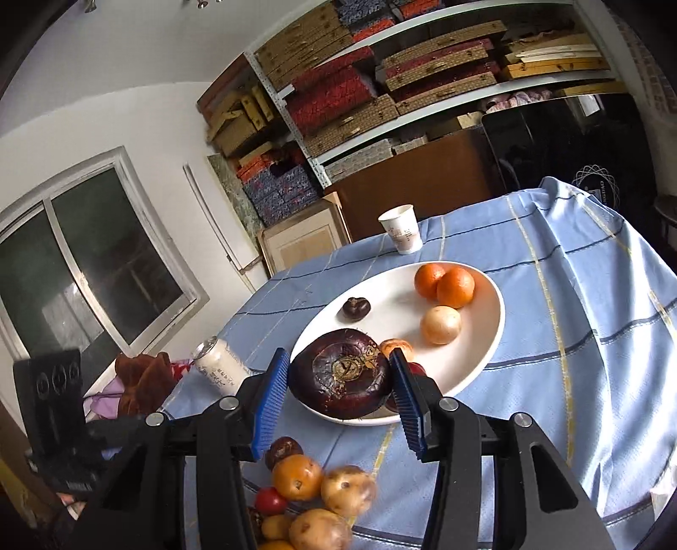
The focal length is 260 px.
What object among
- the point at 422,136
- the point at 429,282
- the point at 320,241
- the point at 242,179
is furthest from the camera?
the point at 242,179

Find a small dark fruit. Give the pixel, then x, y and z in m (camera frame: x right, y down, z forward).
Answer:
(356, 308), at (0.023, 0.028, 0.366)

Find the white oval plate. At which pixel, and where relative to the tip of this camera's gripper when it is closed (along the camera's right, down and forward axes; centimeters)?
[478,360], offset (11.5, 2.3, 6.2)

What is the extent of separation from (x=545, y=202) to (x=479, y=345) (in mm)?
386

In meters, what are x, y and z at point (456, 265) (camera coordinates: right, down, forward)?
(0.154, -0.031, 0.320)

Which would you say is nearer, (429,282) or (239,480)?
(239,480)

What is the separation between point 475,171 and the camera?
3.346 feet

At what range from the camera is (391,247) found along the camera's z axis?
576 mm

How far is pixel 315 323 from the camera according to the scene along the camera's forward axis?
1.225 ft

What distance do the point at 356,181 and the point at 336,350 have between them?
135.4cm

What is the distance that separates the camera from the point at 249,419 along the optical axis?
0.072 m

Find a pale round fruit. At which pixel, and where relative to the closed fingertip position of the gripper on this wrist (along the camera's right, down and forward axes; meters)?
(440, 325), offset (0.099, 0.000, 0.118)

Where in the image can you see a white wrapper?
(664,487)

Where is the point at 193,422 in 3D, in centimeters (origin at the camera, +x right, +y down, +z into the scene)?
(-4.9, 4.4, 6.8)

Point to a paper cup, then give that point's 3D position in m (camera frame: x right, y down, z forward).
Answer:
[400, 231], at (0.115, -0.110, 0.484)

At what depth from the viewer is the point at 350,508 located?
135 mm

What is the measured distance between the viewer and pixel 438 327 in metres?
0.248

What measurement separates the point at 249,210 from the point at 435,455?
190.4 cm

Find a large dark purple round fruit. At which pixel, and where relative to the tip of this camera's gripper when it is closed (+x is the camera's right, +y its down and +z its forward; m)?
(341, 375), offset (-0.001, 0.000, -0.023)

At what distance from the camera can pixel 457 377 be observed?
207mm

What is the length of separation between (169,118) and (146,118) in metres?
0.189

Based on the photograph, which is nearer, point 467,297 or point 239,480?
point 239,480

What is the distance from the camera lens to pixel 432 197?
1.185 m
